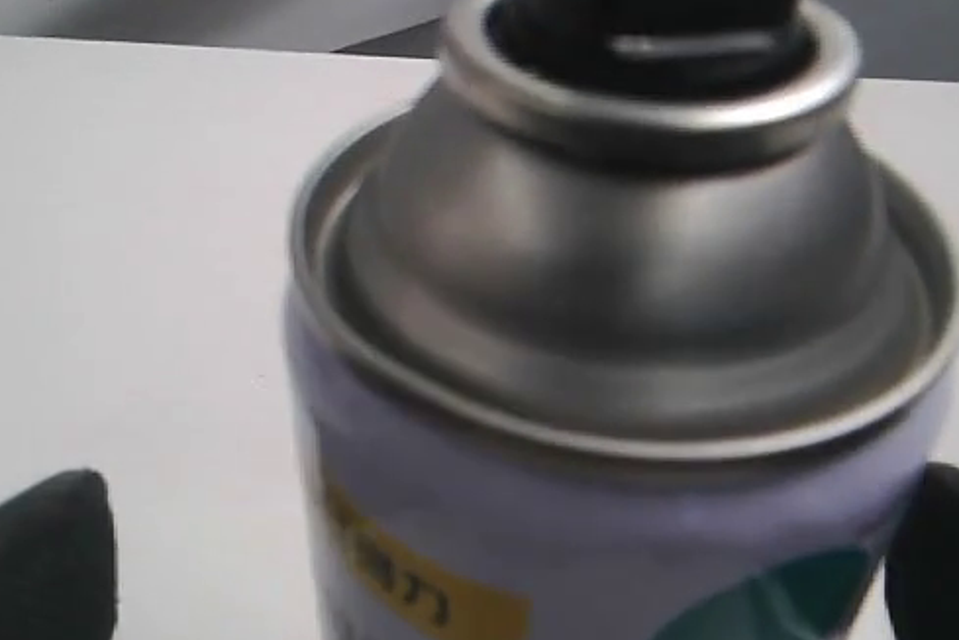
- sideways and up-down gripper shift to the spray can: 0.7 cm right and 4.7 cm up.
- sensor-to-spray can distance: 6.8 cm.
